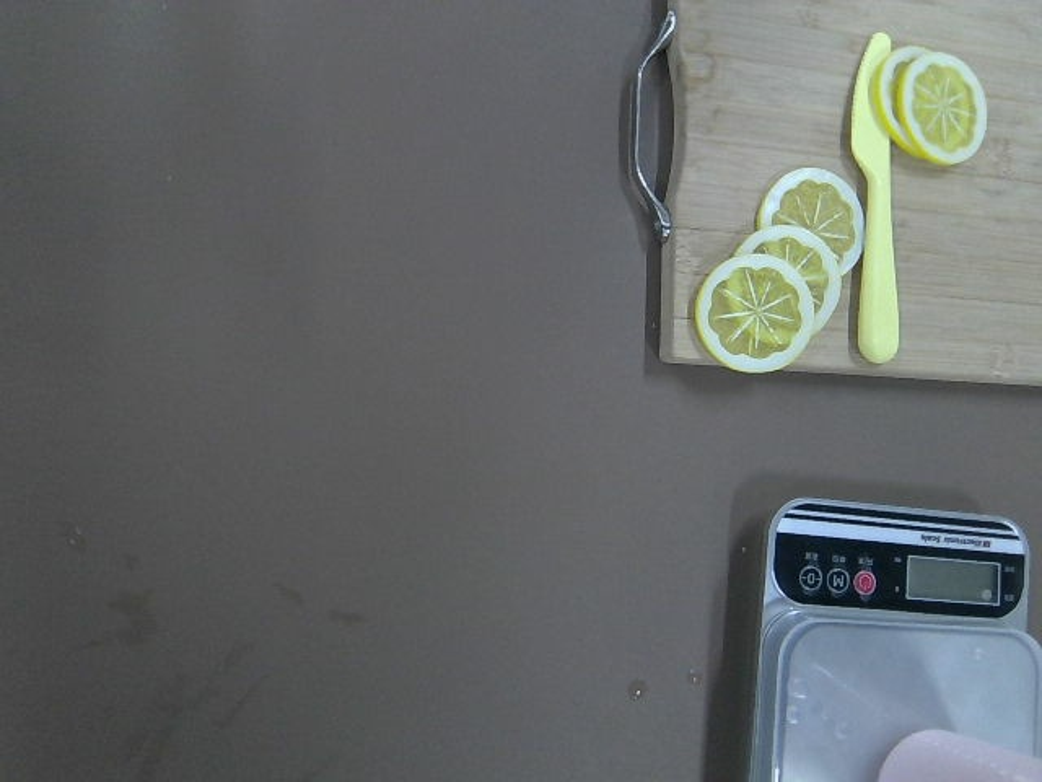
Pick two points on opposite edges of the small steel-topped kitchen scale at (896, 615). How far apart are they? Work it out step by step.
Physical span ~ 11.0 cm
Opposite edges: (896, 507), (896, 743)
Apparent span = 743 - 507 = 236 px
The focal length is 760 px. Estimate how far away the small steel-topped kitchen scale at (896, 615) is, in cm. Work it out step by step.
Distance from the camera = focal length * physical span / apparent span = 760 * 11.0 / 236 = 35.4 cm
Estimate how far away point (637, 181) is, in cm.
37.9
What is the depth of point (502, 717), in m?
0.355
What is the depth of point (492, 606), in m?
0.357
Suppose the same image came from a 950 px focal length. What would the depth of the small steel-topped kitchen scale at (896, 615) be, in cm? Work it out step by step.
Distance from the camera = focal length * physical span / apparent span = 950 * 11.0 / 236 = 44.3 cm
